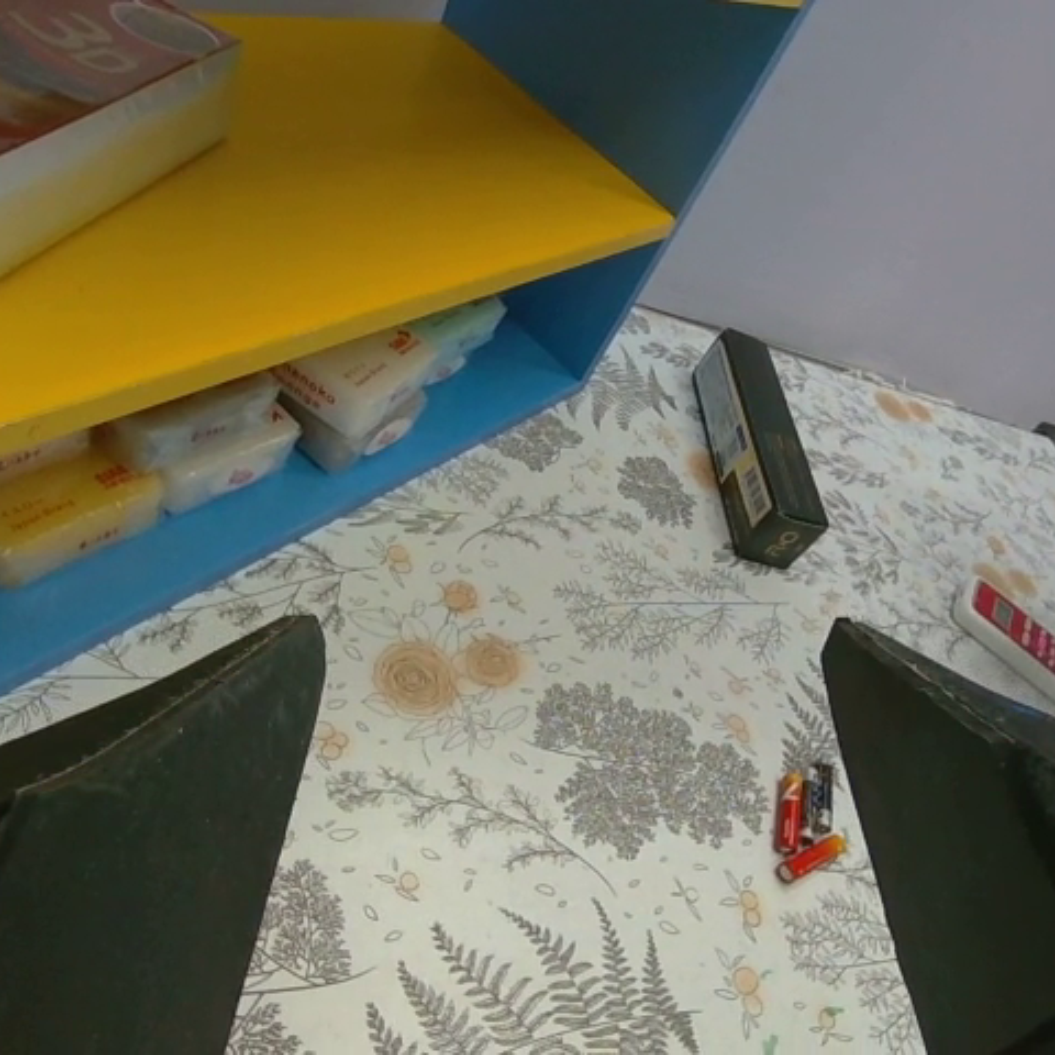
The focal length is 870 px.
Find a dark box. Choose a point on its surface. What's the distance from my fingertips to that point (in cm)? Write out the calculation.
Where the fingertips would meet: at (574, 639), depth ≈ 14.9 cm
Dark box: at (772, 504), depth ≈ 53.6 cm
Ahead = object depth − fingertip depth = 53.6 − 14.9 = 38.7 cm
Right of the fingertips ≈ 11.9 cm
Down from the fingertips ≈ -3.7 cm
Straight-line distance = √(ahead² + right² + down²) = √(38.7² + 11.9² + (-3.7)²) = 40.7 cm
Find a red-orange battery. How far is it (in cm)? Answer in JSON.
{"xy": [816, 856], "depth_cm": 42.7}
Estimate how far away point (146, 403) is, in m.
0.261
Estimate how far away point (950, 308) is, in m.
0.814
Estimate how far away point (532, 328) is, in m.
0.586
